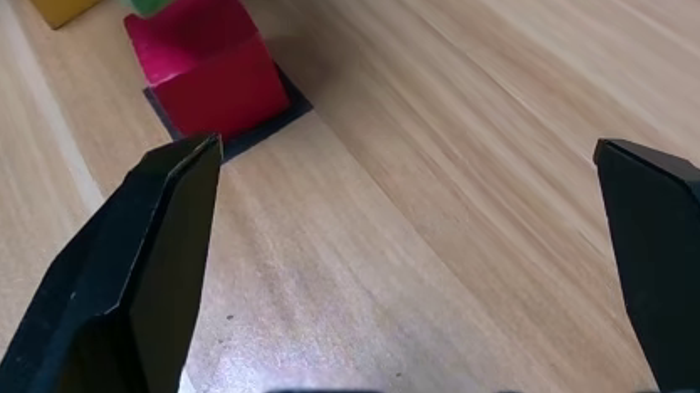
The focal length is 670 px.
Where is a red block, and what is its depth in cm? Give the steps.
Pixel: (200, 51)
Opposite edges: (154, 90), (260, 37)
Span in pixels = sqrt((260 - 154)^2 + (90 - 37)^2) = 119 px
True span ≈ 3.8 cm
Depth = focal length * true span / span in pixels = 670 * 3.8 / 119 = 21.4 cm
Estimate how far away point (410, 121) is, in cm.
23.3
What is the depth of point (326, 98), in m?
0.247
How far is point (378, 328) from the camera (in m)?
0.190
